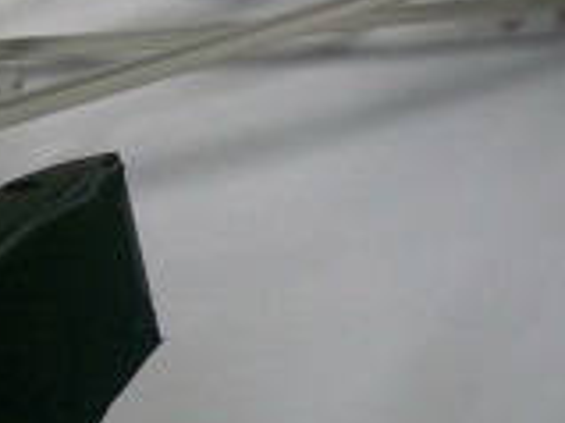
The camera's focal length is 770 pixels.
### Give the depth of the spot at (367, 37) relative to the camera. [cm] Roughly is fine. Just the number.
33

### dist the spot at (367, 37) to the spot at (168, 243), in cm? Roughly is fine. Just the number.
13

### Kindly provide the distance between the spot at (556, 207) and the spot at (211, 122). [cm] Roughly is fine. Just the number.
13

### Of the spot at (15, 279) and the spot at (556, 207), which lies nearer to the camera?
spot at (15, 279)

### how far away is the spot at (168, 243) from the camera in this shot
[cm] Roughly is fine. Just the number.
27

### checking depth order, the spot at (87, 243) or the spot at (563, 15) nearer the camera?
spot at (87, 243)

